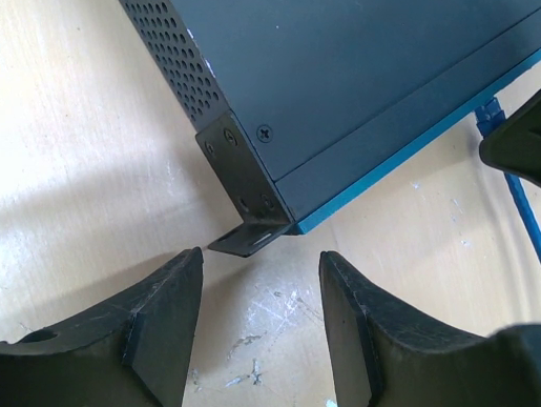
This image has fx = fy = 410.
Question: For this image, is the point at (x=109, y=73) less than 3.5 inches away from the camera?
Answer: no

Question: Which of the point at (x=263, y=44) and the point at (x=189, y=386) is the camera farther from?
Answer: the point at (x=189, y=386)

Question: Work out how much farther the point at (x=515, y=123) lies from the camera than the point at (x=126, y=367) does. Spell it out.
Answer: four inches

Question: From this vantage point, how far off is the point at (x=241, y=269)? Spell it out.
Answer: seven inches

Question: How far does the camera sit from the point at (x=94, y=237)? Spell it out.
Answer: six inches

